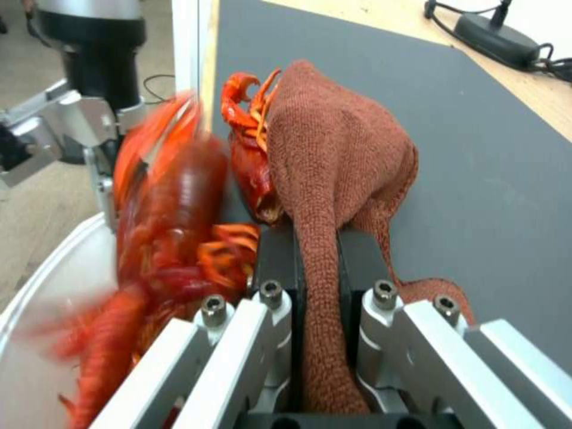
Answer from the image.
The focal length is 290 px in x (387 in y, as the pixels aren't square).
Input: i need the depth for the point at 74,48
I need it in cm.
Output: 20.4 cm
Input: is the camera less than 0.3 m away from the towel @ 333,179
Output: yep
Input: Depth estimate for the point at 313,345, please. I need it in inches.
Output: 3.7 in
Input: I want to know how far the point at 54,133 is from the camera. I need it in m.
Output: 0.213 m
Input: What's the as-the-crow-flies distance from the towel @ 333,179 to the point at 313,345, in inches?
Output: 2.0 in
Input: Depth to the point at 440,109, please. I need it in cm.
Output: 30.8 cm
